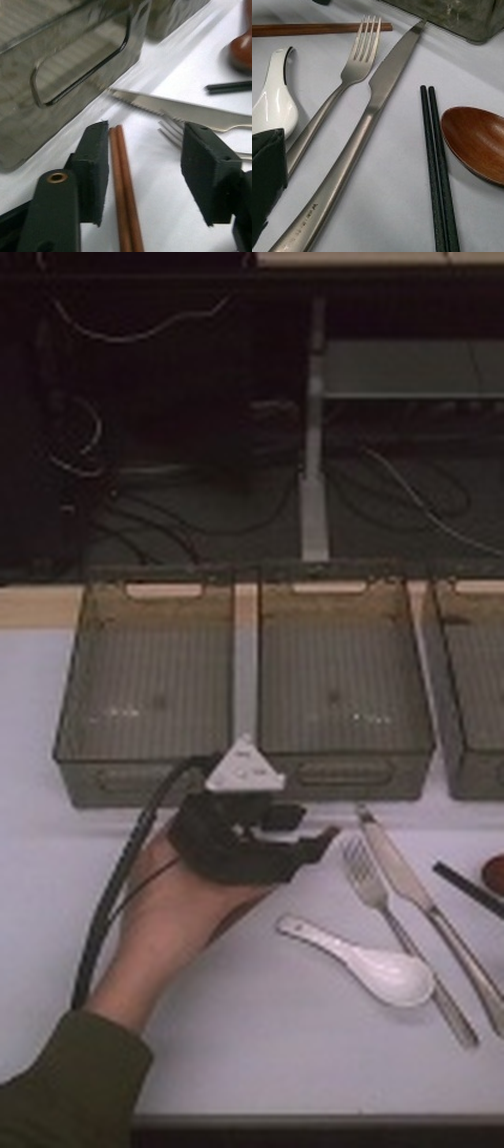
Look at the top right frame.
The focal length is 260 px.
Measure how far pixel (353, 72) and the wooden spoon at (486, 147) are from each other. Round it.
They're about 12cm apart.

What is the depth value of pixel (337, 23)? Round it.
Maybe 26cm.

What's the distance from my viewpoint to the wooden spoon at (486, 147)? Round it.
Depth: 15cm.

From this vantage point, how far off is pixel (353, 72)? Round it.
Roughly 21cm.

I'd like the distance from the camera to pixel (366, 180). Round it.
15cm.

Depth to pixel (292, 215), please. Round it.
15cm, roughly.

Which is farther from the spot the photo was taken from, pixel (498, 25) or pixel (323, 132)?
Pixel (498, 25) is further away.

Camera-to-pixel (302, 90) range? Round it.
Its depth is about 21cm.

